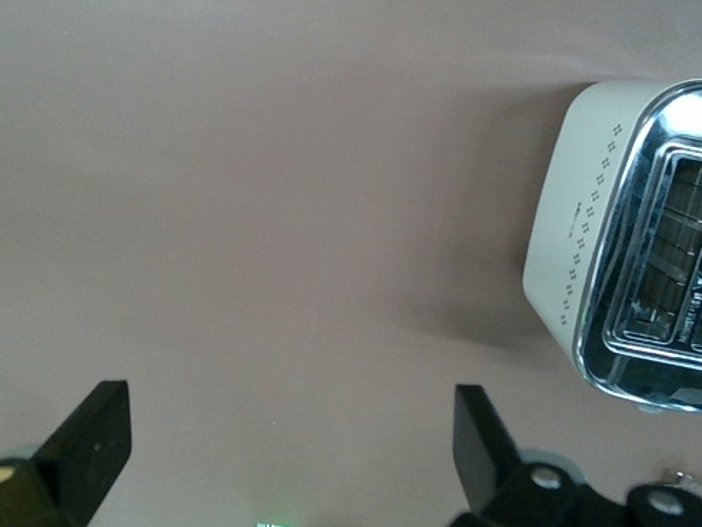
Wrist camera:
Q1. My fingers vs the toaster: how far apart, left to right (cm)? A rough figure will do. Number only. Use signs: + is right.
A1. 26

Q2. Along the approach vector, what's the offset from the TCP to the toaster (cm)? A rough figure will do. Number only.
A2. 26

